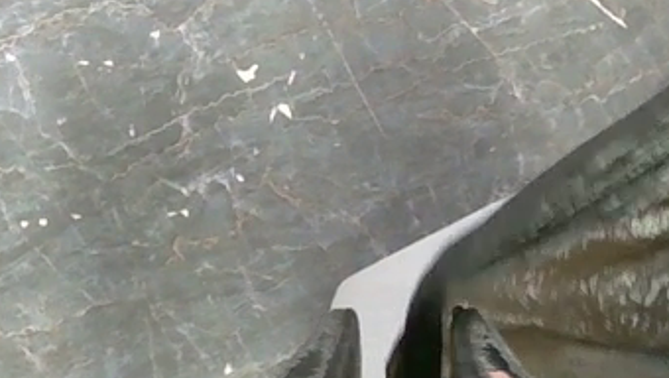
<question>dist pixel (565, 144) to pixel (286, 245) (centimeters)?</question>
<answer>About 18.5 cm, straight-line.</answer>
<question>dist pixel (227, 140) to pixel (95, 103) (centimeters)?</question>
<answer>About 6.1 cm, straight-line.</answer>
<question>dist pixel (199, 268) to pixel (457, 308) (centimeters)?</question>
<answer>About 26.6 cm, straight-line.</answer>
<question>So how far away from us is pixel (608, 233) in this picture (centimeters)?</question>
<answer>That's 14.3 cm.</answer>
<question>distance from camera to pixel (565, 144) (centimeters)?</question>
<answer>It's roughly 49.3 cm from the lens.</answer>
